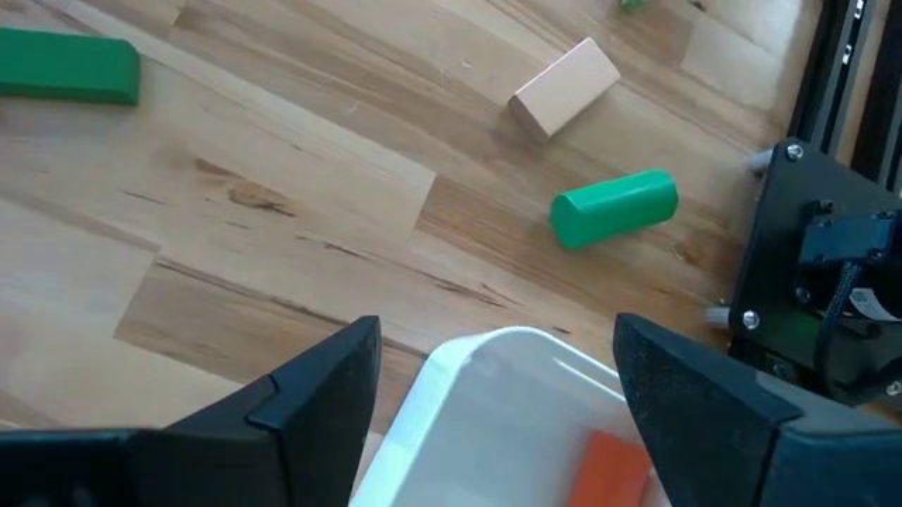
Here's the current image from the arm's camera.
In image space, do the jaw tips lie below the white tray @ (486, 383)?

no

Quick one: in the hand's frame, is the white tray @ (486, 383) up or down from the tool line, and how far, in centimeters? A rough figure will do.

down: 9

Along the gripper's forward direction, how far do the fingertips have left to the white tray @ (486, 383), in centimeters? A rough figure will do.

10

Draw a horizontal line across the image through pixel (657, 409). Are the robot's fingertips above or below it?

above

